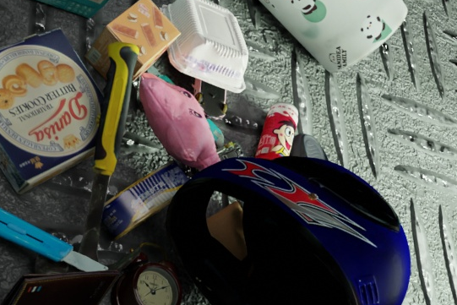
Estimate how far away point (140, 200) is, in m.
1.04
